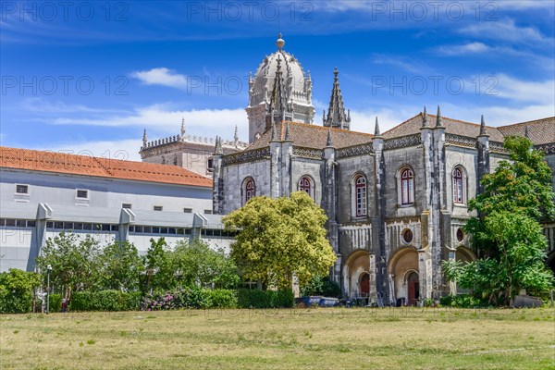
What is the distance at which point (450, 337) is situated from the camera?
83.5ft

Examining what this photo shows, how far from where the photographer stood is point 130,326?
30781 mm

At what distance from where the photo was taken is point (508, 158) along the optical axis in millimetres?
56094

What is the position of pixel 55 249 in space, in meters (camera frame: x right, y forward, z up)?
(-11.92, 47.06, -3.46)

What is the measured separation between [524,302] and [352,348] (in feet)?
88.8

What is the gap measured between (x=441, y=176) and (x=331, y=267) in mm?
9788

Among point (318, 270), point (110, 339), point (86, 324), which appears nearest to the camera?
point (110, 339)

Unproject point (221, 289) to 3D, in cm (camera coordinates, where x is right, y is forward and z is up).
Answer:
(-308, 4816, -578)

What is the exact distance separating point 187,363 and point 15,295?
2670 centimetres

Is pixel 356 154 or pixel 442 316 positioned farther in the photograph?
pixel 356 154

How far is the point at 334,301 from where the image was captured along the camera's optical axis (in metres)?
53.0

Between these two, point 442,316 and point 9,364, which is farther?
point 442,316

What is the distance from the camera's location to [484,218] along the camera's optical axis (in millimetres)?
51531

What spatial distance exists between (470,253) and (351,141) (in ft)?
43.1

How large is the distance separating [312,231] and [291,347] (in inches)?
1116

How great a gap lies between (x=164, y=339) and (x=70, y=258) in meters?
22.3

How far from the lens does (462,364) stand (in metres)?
18.3

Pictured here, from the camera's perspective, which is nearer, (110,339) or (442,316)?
(110,339)

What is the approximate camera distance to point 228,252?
55.5m

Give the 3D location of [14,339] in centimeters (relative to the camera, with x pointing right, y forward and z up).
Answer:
(-752, 2500, -443)

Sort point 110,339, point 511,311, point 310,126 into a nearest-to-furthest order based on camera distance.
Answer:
point 110,339 < point 511,311 < point 310,126

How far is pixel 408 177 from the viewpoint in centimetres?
5431

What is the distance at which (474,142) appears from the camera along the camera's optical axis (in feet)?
179
